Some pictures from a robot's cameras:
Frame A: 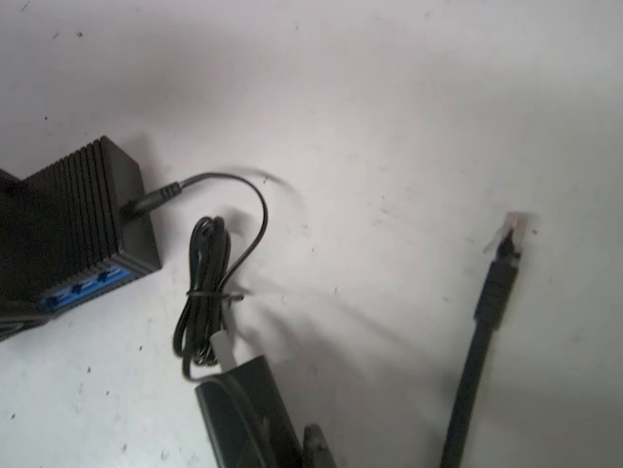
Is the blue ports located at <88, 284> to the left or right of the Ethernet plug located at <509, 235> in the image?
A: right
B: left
B
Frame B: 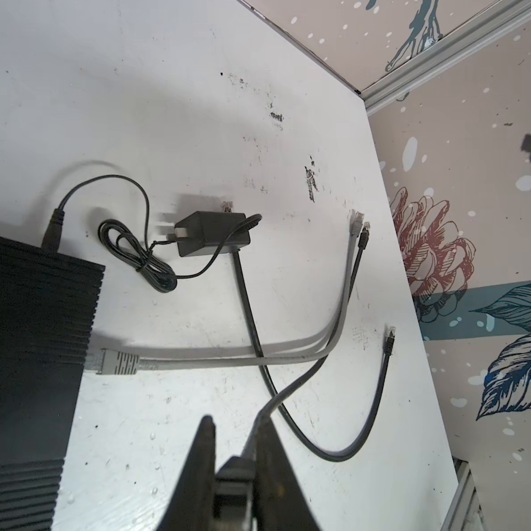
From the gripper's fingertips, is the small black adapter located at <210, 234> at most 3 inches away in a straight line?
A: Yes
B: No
B
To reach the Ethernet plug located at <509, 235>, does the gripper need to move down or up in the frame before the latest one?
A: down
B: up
B
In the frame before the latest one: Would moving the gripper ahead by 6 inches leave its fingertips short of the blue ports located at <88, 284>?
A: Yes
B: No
B
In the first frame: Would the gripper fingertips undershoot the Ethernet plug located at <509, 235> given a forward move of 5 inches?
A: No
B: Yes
A
